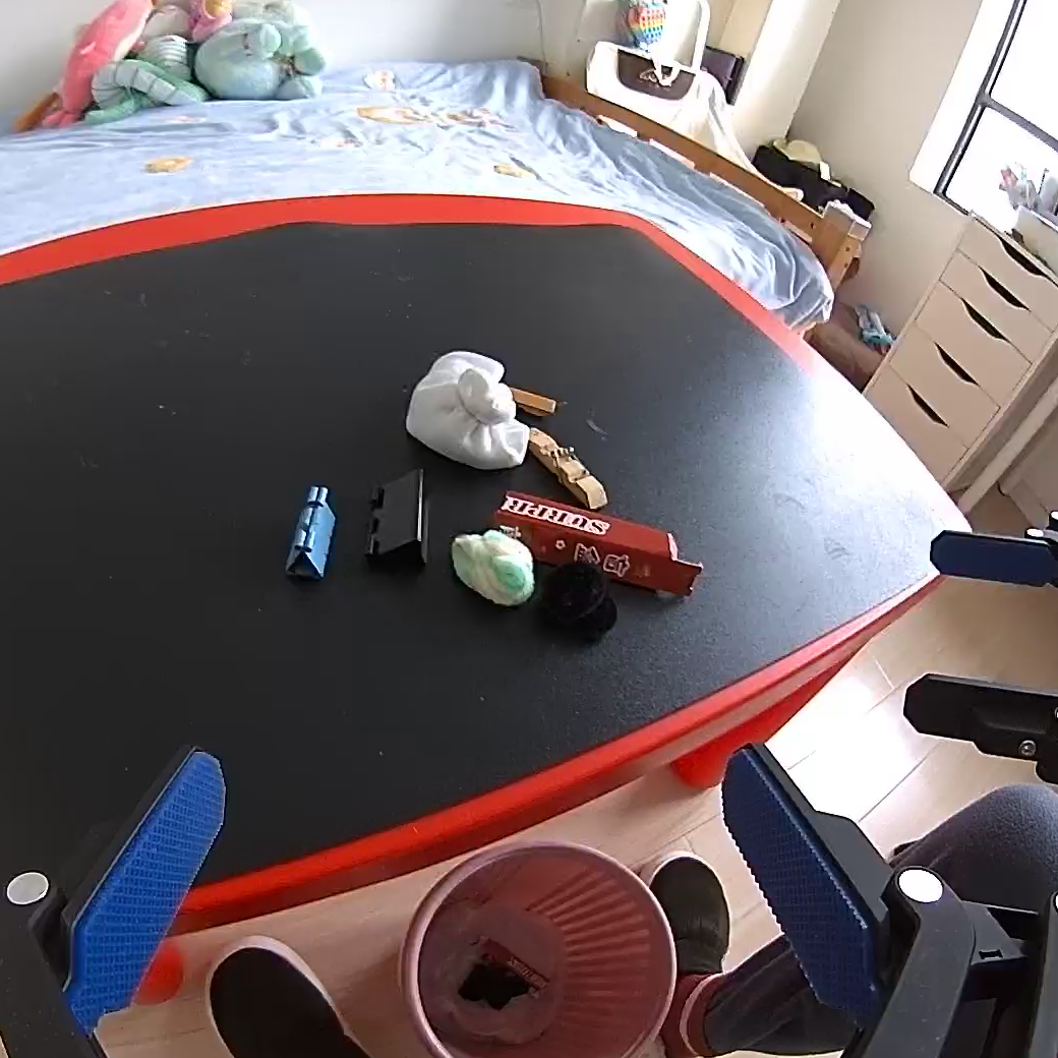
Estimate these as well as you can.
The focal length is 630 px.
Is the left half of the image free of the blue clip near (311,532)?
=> no
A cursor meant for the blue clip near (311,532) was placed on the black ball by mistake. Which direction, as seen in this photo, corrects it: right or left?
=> left
